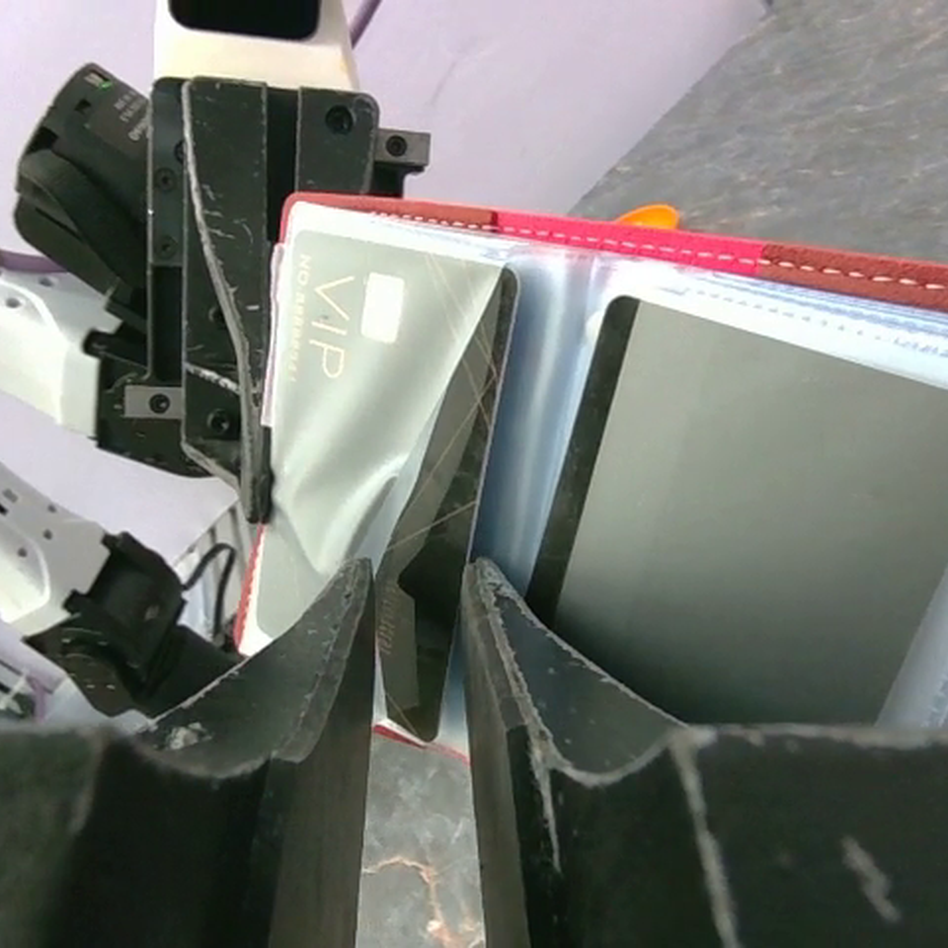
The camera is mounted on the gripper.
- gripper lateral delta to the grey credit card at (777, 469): Right: 4.9 centimeters
